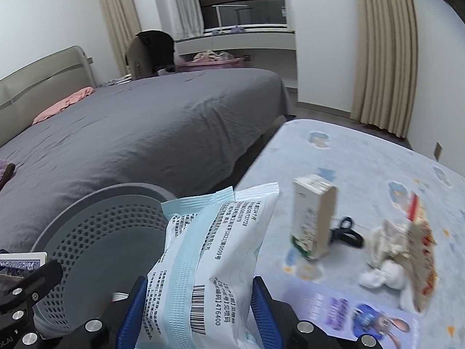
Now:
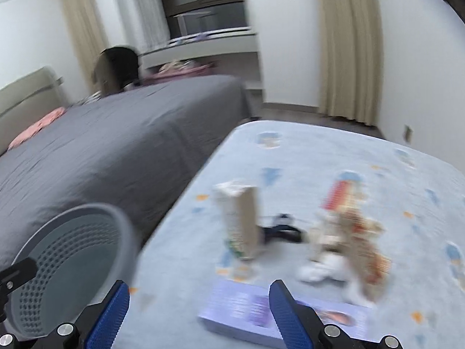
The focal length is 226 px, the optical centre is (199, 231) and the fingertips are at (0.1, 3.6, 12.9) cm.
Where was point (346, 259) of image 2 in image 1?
[402, 268]
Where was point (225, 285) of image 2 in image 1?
[299, 284]
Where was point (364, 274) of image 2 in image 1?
[423, 285]
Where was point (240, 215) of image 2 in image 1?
[317, 213]
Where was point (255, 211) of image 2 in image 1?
[333, 211]
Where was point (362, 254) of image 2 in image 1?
[426, 266]
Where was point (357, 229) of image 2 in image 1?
[426, 241]
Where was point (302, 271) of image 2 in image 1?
[364, 276]
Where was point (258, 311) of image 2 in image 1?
[335, 314]
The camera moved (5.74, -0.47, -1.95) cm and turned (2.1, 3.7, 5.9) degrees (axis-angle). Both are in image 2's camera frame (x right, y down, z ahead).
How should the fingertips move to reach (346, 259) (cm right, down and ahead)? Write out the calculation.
In image 1: (402, 268)
Lens distortion: too large to triangulate
Depth by eye ≈ 19.2 cm
Right of the camera ≈ 14.9 cm
Down from the camera ≈ 2.8 cm
From the fingertips = (right, down, depth) − fingertips = (14.9, 2.8, 19.2) − (0.1, 3.6, 12.9) = (14.8, -0.8, 6.3) cm
Is that point where the fingertips would close? no
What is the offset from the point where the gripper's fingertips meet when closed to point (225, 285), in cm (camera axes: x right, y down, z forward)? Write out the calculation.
In image 1: (299, 284)
Lens distortion: too large to triangulate
Depth by eye ≈ 20.1 cm
Right of the camera = (x − centre x) × depth / focal length = (225 − 199) × 20.1 / 226 = 2.3 cm
Down from the camera = (y − centre y) × depth / focal length = (285 − 231) × 20.1 / 226 = 4.8 cm
From the fingertips = (right, down, depth) − fingertips = (2.3, 4.8, 20.1) − (0.1, 3.6, 12.9) = (2.2, 1.2, 7.2) cm
Is that point where the fingertips would close? no
